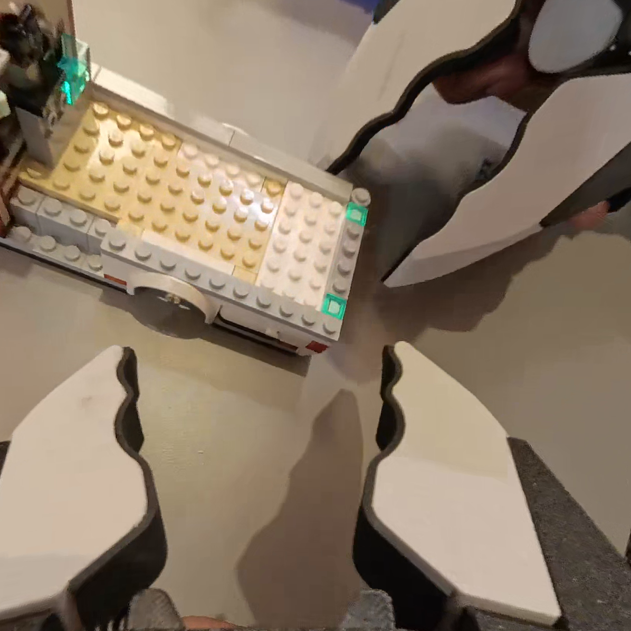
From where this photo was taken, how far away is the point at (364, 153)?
Looks like 8.7 inches.
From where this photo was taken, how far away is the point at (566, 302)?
Looks like 9.4 inches.
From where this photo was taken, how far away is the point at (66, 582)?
Looks like 2.1 inches.
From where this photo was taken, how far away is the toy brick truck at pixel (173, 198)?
Looks like 5.8 inches.
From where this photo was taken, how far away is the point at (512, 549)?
Looks like 2.6 inches.
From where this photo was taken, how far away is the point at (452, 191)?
Looks like 9.3 inches.
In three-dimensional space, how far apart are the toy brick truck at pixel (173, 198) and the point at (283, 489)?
Looks like 4.3 inches.
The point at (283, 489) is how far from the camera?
Approximately 5.6 inches.
